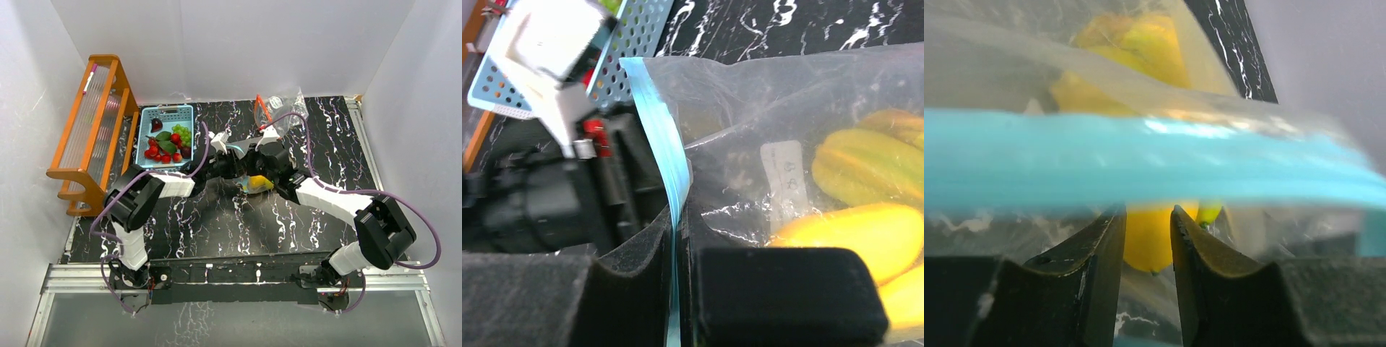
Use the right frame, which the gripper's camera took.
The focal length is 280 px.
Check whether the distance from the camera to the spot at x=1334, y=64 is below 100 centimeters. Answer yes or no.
yes
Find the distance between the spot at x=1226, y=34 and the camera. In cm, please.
It's roughly 41.9 centimeters from the lens.
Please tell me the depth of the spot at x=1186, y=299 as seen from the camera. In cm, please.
Roughly 9.2 centimeters.
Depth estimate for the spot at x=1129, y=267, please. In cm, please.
The camera is 22.8 centimeters from the spot at x=1129, y=267.
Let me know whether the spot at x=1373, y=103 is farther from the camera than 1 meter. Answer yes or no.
no
